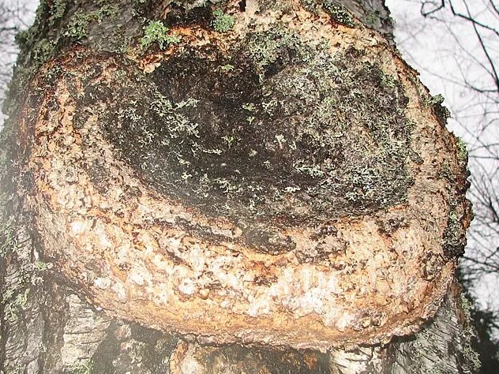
The distance from the camera to the knot on trunk is 45 cm.
